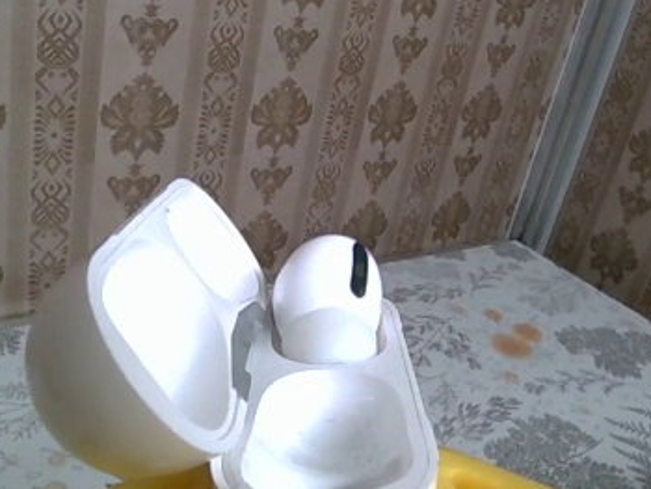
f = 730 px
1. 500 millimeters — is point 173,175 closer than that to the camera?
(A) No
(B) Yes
(A)
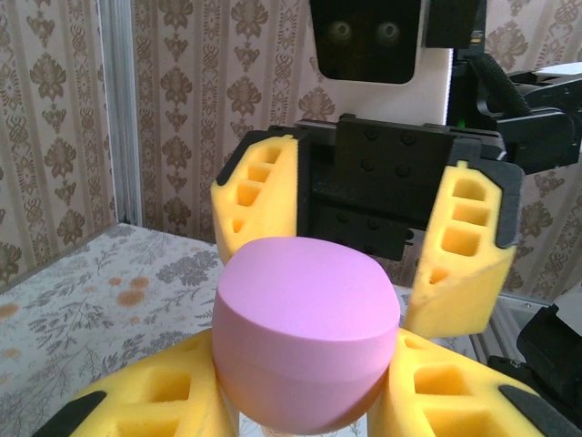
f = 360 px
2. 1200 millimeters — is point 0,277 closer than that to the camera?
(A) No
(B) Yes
(B)
